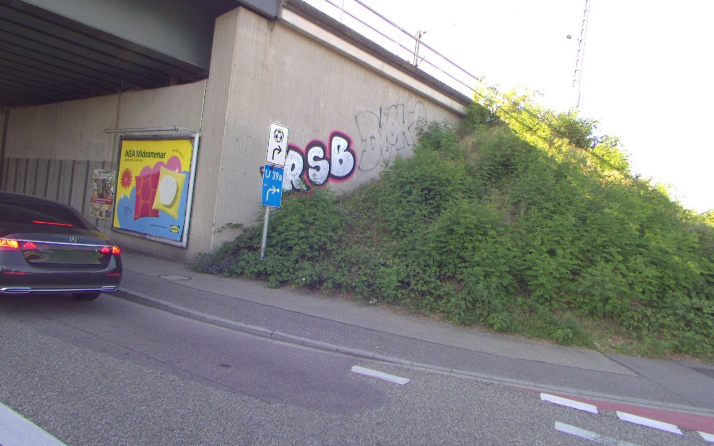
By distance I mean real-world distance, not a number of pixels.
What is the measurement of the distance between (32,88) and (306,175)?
39.6 feet

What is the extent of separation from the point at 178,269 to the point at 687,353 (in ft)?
33.0

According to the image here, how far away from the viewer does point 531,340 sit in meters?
7.63

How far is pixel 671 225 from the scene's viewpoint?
32.9ft

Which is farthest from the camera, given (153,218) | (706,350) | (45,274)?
(153,218)

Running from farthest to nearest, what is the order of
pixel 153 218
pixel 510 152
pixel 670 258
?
pixel 510 152
pixel 153 218
pixel 670 258

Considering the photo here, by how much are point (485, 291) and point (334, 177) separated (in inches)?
266

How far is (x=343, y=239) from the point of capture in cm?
1102

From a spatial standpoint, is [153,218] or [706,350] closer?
[706,350]

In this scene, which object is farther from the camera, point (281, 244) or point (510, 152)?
point (510, 152)

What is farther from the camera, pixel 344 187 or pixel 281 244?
pixel 344 187

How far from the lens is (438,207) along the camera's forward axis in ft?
37.5

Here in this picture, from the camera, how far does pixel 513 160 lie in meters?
13.0

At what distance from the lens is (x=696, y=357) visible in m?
7.84

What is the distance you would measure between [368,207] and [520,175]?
4016 mm

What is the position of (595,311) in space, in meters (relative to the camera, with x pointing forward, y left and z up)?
(8.34, -4.36, -1.56)

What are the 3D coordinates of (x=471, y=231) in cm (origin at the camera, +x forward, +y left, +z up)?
(920, -231, -16)

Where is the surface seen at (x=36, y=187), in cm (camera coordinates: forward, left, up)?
(1679, 1228, 131)

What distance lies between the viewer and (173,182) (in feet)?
37.6

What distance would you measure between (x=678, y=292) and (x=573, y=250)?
262 cm

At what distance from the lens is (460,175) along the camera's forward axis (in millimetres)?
10975

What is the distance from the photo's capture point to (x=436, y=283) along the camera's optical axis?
861 centimetres

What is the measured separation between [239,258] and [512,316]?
606cm
